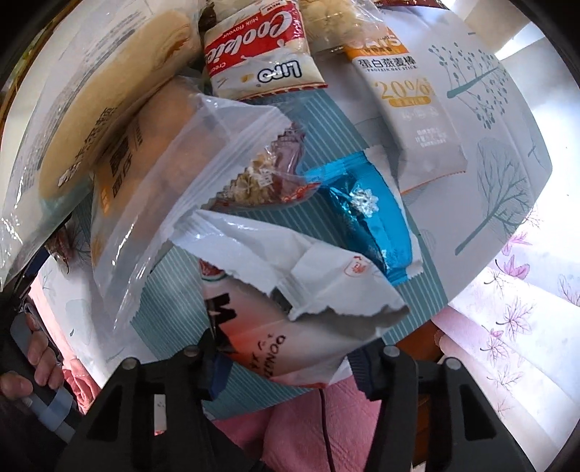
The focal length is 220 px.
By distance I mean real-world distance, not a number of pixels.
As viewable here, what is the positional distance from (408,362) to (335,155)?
4.72 inches

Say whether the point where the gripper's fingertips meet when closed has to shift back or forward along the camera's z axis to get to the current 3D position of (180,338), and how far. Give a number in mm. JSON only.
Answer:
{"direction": "forward", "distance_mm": 29}

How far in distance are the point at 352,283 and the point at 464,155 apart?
142 mm

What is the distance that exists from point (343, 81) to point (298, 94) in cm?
3.5

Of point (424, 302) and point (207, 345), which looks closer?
point (207, 345)

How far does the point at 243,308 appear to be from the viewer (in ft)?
0.264

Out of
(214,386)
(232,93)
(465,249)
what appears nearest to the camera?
(214,386)

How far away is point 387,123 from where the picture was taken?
0.122 m

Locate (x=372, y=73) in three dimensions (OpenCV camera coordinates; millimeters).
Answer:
(59, -128, 116)

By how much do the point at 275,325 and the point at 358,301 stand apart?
0.105 feet

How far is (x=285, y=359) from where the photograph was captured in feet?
0.252

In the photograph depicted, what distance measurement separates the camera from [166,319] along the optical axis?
0.156 meters

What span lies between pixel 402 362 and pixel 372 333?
17mm

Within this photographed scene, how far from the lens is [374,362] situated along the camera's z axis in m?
0.072

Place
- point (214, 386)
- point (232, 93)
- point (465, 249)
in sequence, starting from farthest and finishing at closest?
point (465, 249)
point (232, 93)
point (214, 386)

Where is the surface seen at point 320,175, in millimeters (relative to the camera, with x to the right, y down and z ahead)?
(17, -43, 124)

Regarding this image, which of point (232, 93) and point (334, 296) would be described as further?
point (232, 93)

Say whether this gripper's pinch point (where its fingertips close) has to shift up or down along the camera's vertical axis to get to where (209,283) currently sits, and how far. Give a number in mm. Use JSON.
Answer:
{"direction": "up", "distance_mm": 23}

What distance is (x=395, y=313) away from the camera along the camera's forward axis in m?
0.075

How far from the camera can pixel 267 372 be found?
78 millimetres

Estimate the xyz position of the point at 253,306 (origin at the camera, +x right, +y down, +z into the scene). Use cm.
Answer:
(-1.4, 2.1, 8.0)

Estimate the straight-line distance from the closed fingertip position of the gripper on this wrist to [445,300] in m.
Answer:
0.117

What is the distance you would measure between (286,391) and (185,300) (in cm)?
11.0

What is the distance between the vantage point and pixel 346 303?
0.078m

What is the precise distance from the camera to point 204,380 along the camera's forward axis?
6.5cm

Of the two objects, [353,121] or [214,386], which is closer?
[214,386]

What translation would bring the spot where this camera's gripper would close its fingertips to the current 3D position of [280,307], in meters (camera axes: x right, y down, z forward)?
(-0.005, -0.015, -0.050)
